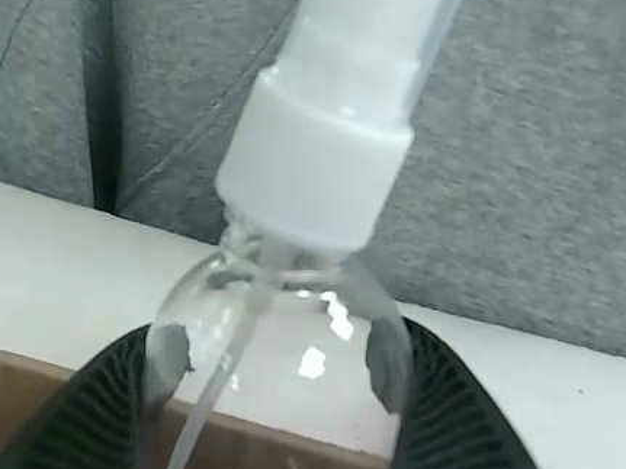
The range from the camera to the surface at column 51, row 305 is 25.7 centimetres.
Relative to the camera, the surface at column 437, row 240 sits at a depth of 28.5 centimetres.
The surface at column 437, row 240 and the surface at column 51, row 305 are 16.2 centimetres apart.
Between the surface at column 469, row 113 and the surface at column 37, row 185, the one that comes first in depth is the surface at column 469, row 113.
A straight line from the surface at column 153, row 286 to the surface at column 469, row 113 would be 14.8 centimetres long.
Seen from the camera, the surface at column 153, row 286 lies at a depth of 27.7 centimetres.
